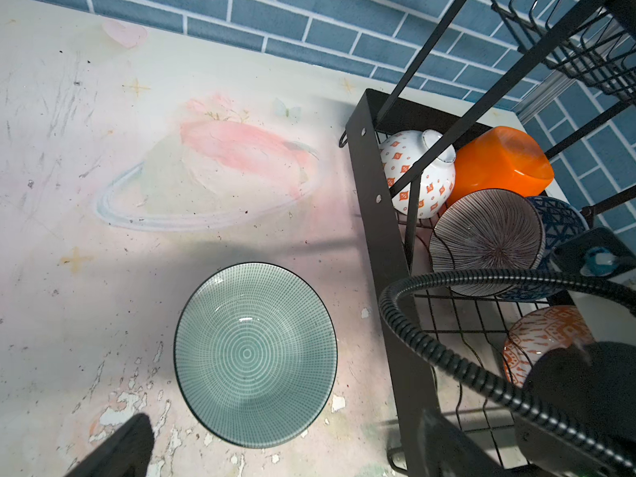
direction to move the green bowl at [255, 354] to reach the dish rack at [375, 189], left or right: right
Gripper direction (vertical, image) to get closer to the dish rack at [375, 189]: up.
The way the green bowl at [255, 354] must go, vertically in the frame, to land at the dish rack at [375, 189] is up.
